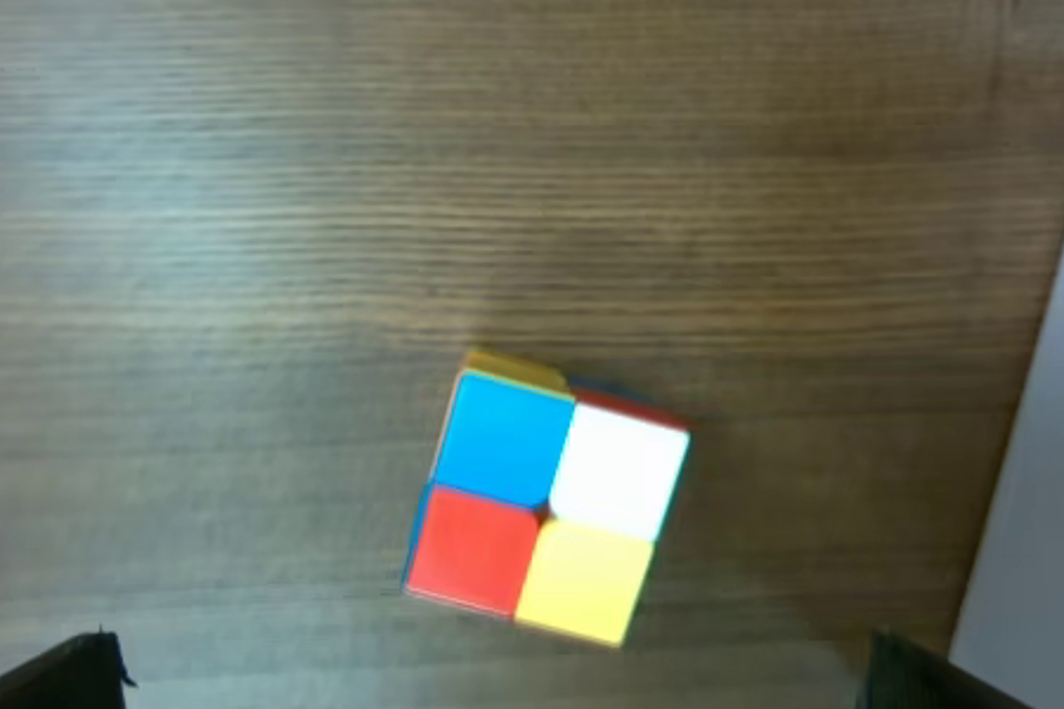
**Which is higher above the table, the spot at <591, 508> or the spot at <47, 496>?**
the spot at <591, 508>

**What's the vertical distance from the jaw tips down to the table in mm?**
approx. 115 millimetres

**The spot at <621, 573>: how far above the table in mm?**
approx. 50 millimetres

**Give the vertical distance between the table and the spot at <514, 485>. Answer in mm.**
approx. 50 millimetres

